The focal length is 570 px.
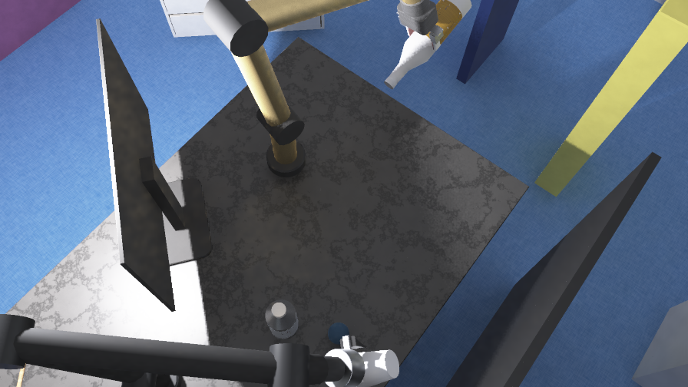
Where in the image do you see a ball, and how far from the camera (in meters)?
[337,332], 1.250 meters

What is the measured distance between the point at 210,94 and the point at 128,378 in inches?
57.57

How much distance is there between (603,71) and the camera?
2.379m

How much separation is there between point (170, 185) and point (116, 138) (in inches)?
16.67

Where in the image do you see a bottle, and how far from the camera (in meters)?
(423, 43), 1.438 meters

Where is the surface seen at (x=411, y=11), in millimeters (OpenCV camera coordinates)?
(155, -420, 1308)

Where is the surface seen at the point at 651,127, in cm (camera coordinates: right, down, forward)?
(123.0, -26.6, 226.5)

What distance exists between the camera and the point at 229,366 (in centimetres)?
83.1

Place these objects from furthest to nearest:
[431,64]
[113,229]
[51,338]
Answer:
1. [431,64]
2. [113,229]
3. [51,338]

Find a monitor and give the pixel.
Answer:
(147, 187)

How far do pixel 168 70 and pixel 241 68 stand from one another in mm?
1417

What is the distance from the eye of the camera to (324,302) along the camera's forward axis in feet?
4.352

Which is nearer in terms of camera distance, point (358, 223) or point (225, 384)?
point (225, 384)

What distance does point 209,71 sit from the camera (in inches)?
92.23

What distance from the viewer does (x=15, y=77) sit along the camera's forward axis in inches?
91.06

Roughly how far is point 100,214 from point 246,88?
864 millimetres

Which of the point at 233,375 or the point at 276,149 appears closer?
the point at 233,375

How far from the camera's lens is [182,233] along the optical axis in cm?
138.4

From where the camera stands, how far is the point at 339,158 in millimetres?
1491

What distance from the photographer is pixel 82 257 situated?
1363mm
